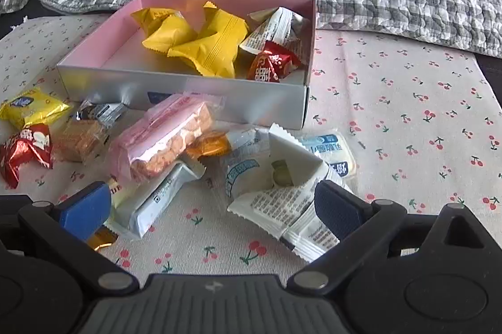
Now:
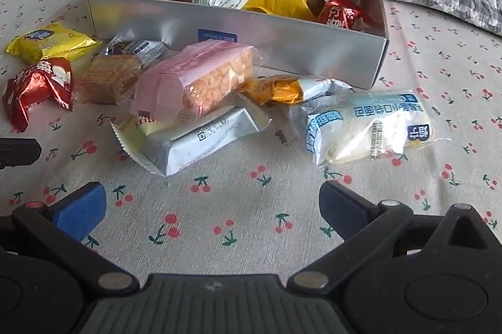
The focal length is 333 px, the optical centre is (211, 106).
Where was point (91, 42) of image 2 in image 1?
[65, 106]
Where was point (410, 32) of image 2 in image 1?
[354, 62]
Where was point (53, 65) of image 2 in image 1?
[34, 131]
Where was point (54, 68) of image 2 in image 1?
[34, 135]
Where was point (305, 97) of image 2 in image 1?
[233, 148]
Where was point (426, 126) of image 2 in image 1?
[344, 163]
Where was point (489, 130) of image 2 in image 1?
[425, 153]
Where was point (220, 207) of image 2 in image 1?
[161, 244]
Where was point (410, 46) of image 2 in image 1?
[350, 78]
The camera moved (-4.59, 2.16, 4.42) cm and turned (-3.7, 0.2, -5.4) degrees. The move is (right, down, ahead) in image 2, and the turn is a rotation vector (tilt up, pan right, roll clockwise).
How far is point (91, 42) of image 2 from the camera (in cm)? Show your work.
Same point in image 1: (65, 106)
Lens distortion: too large to triangulate
Depth by eye ≈ 27.4 cm
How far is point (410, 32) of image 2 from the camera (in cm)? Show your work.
Same point in image 1: (354, 62)
Lens distortion: too large to triangulate
Depth by eye ≈ 29.4 cm
